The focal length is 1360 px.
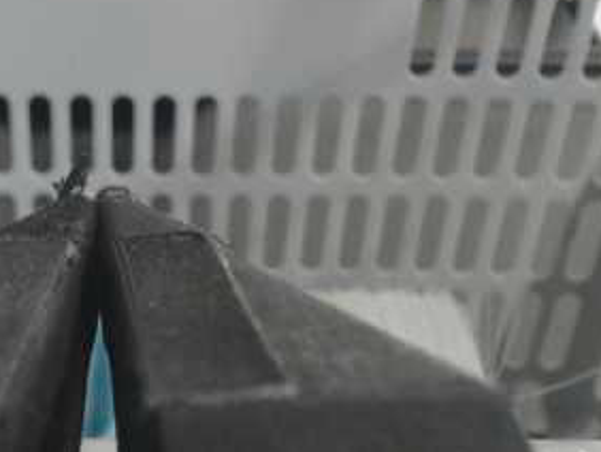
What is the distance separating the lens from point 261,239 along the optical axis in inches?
22.32

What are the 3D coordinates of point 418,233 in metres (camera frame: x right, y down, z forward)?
(0.049, 0.003, 0.581)

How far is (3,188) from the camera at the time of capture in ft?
1.756

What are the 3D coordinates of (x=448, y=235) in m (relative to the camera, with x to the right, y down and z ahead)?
(0.061, 0.004, 0.578)

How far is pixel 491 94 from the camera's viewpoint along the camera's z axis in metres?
0.541

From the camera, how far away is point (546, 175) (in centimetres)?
56.5

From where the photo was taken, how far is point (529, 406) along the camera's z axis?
60.3 cm

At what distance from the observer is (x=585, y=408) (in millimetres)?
593

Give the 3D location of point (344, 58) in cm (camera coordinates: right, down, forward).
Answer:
(1.7, -6.4, 52.0)

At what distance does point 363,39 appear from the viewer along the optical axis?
515 mm

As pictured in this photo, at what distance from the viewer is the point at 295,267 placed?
22.67 inches

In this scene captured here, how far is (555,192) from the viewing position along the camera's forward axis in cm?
56.9

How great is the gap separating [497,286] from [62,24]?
22.1cm
